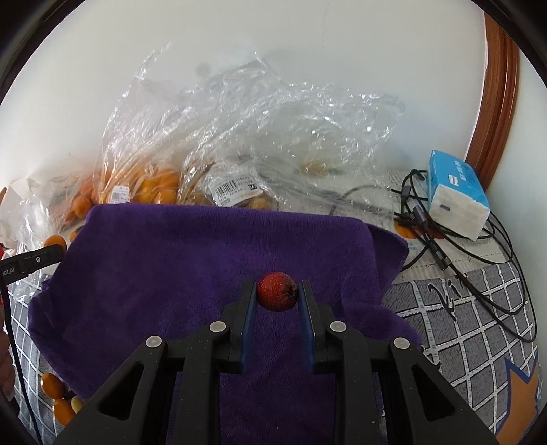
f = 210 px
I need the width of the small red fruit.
2.2cm
